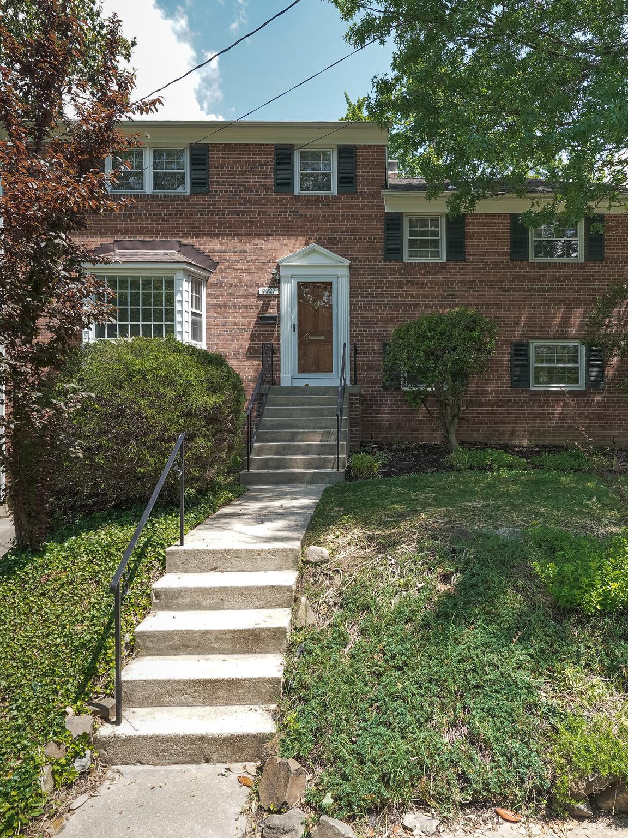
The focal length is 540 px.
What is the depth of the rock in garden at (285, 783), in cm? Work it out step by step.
Edge pixels: (278, 756), (278, 807)
True size ≈ 27.4 cm
Apparent size = 807 - 756 = 51 px
Depth = focal length * true size / apparent size = 540 * 27.4 / 51 = 290.1 cm
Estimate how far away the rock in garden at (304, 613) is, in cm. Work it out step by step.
Edge pixels: (305, 596), (305, 627)
True size ≈ 23.6 cm
Apparent size = 627 - 596 = 31 px
Depth = focal length * true size / apparent size = 540 * 23.6 / 31 = 411.1 cm
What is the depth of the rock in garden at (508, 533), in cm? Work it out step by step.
Edge pixels: (492, 533), (522, 533)
True size ≈ 26.2 cm
Apparent size = 522 - 492 = 30 px
Depth = focal length * true size / apparent size = 540 * 26.2 / 30 = 471.6 cm
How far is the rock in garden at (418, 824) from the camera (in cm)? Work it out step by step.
Edge pixels: (403, 818), (436, 830)
True size ≈ 18.1 cm
Apparent size = sqrt((436 - 403)^2 + (830 - 818)^2) = 35 px
Depth = focal length * true size / apparent size = 540 * 18.1 / 35 = 279.3 cm
